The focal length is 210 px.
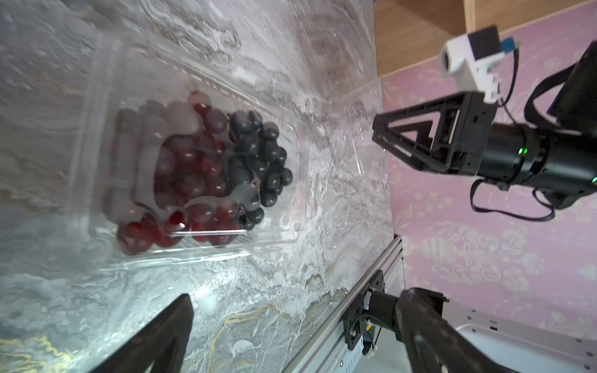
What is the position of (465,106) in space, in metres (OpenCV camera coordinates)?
(0.145, -0.061, 0.179)

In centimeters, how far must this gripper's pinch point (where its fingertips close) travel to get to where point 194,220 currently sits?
8.1

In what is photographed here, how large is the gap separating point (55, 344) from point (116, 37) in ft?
0.67

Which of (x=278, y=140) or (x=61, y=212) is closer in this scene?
(x=61, y=212)

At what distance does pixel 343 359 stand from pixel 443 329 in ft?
1.36

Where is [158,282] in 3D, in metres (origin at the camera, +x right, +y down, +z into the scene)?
(-0.116, 0.078, 0.177)

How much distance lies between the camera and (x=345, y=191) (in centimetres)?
43.1

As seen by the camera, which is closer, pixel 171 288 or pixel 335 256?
pixel 171 288

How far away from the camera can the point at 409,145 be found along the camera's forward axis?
20.9 centimetres

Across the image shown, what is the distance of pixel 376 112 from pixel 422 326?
1.922 feet

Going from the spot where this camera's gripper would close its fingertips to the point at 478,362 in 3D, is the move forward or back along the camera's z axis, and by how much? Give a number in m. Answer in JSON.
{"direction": "back", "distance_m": 0.037}

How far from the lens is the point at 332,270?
0.38 meters

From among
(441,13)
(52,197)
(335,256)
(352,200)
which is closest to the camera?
(52,197)

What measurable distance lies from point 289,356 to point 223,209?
0.26m

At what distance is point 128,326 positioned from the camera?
0.16m

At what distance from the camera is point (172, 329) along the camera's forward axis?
0.260ft

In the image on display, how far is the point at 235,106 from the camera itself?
0.788ft

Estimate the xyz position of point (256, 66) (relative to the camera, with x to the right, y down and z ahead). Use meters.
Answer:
(-0.050, -0.139, 0.265)

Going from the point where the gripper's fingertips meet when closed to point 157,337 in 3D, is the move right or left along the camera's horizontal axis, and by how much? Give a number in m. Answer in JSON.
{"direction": "left", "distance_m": 0.048}

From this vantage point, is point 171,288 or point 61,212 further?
point 171,288

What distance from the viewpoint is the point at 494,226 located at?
0.56 m

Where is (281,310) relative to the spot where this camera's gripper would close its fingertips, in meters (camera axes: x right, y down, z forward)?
(-0.020, 0.110, 0.187)

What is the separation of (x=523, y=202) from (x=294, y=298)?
2.032 ft

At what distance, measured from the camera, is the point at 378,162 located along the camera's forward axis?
0.58 meters

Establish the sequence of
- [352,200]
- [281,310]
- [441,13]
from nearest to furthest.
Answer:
1. [281,310]
2. [352,200]
3. [441,13]

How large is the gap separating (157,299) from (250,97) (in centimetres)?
21.4

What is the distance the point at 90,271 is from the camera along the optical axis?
0.15 m
